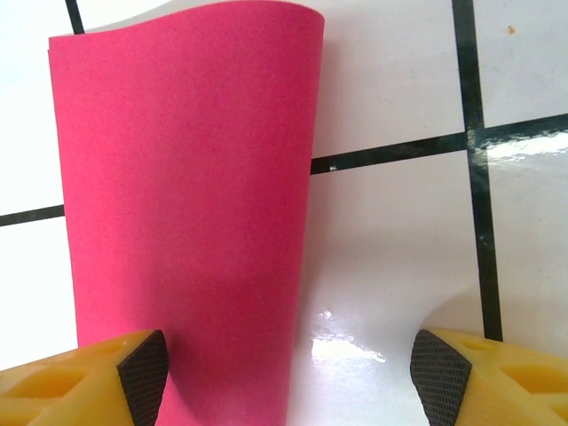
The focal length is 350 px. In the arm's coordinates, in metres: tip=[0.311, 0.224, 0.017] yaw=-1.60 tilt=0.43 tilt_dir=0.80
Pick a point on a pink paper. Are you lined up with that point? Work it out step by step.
Pink paper: at (186, 108)
Spot straight below the gripper: (291, 346)
Error right in the image ≈ -0.021 m
Error up in the image ≈ 0.061 m
Image right, in the arm's axes = (cos(yaw), sin(yaw)) = (cos(-1.60), sin(-1.60)) = (-0.029, -1.000)
Image up, in the arm's axes = (-sin(yaw), cos(yaw)) = (1.000, -0.029)
Move = error right * image right + error up * image up = -0.021 * (-0.029, -1.000) + 0.061 * (1.000, -0.029) = (0.062, 0.019) m
Target = tip + move = (0.311, 0.224) + (0.062, 0.019) = (0.373, 0.243) m
Length of the move = sqrt(0.062^2 + 0.019^2) = 0.065 m
Lined up (within 0.02 m)? 0.065 >= 0.02, so no
